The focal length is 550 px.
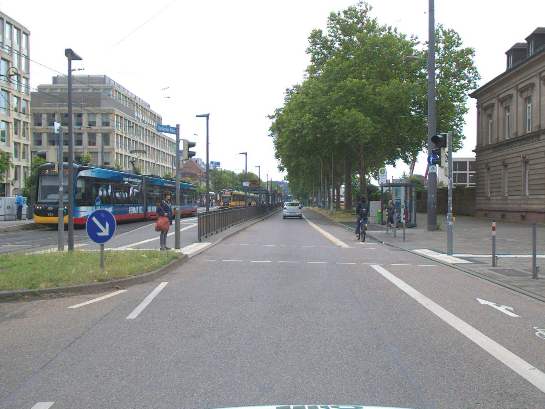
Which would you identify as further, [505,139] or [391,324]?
[505,139]

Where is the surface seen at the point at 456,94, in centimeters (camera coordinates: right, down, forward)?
(1635, -928, 4831)

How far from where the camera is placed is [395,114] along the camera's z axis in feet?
144

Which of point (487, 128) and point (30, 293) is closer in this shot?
point (30, 293)

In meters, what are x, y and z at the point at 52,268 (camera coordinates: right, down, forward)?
(-4.06, 1.13, 10.30)

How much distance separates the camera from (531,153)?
34.0 m

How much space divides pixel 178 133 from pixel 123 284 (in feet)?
25.0

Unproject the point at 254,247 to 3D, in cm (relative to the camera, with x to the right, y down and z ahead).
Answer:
(-59, 132, 1777)

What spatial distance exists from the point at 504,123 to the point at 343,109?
15.1 metres

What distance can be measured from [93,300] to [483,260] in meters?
10.1

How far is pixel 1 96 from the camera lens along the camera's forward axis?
69.0 meters

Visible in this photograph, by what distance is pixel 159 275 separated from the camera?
34.9 ft

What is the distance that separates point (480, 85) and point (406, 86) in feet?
21.0

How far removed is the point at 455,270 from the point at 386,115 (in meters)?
31.7

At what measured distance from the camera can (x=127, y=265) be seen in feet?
34.0

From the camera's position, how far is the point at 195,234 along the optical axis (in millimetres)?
22814

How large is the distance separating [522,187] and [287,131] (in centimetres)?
1915

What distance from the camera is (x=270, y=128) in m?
55.4

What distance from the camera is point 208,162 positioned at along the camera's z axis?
2214 cm

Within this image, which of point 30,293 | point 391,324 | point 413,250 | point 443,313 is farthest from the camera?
point 413,250

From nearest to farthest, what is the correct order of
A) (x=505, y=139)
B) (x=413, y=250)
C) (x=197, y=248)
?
1. (x=197, y=248)
2. (x=413, y=250)
3. (x=505, y=139)

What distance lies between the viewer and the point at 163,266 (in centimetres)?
1115

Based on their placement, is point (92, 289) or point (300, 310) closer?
point (300, 310)
